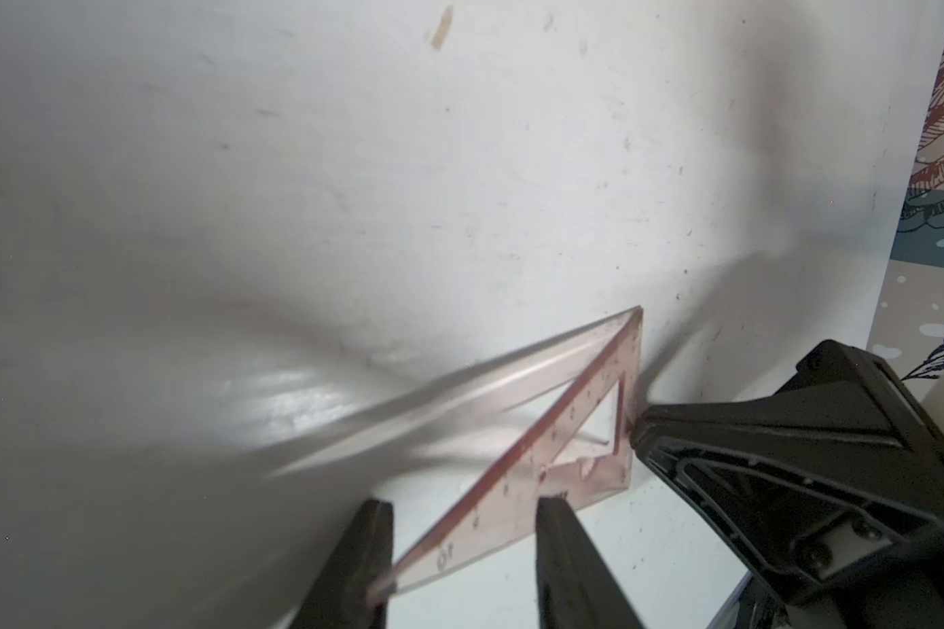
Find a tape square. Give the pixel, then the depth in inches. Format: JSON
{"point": null, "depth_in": null}

